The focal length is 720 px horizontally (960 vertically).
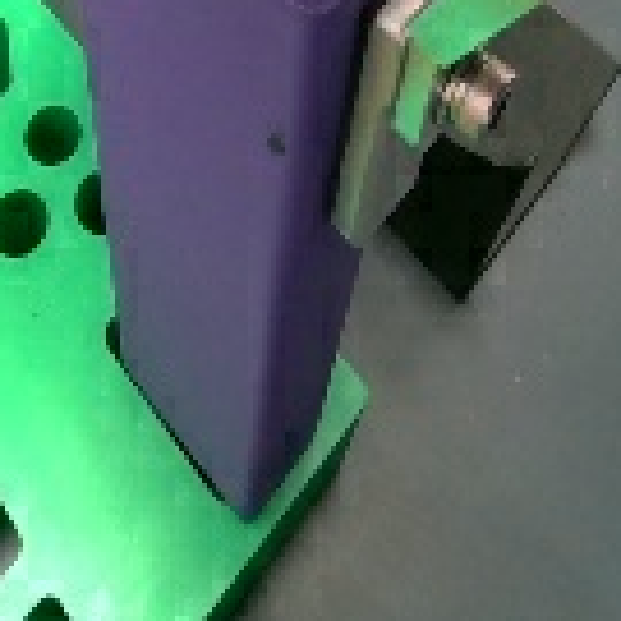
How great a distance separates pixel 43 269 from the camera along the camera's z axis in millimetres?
243

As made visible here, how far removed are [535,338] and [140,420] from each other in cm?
17.4

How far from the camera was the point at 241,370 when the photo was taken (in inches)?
6.69

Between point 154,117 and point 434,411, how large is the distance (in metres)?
0.190

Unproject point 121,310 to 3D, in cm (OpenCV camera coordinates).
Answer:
(-5.5, 0.0, 20.8)

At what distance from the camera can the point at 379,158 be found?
0.125 meters

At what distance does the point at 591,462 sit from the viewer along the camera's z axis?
305 millimetres

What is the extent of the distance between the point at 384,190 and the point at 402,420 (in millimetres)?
173

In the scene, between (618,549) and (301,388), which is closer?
(301,388)

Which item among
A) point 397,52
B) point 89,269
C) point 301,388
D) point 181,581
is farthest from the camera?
point 89,269

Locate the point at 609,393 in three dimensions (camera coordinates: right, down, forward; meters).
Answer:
(0.120, 0.024, 0.317)

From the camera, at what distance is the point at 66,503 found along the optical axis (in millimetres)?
217

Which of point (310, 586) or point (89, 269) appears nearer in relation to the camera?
point (89, 269)

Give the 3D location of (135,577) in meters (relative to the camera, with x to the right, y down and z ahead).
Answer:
(-0.052, 0.059, 0.214)

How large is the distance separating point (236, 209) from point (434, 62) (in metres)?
0.046

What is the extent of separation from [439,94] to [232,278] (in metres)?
0.058

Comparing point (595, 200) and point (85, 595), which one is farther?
point (595, 200)

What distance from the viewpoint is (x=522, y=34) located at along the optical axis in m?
0.347

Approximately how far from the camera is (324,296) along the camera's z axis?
16.7 centimetres

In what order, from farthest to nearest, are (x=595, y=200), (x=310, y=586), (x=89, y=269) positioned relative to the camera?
(x=595, y=200), (x=310, y=586), (x=89, y=269)

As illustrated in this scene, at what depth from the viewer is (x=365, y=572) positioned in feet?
0.905

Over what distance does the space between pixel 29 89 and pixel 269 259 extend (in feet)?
0.577

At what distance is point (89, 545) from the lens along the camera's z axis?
0.214m
